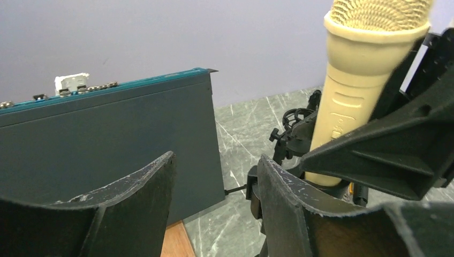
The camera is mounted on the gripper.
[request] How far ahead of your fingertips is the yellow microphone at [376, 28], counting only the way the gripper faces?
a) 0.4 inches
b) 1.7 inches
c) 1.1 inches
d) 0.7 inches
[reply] b
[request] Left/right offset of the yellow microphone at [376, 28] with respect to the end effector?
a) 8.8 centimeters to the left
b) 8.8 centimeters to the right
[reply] b
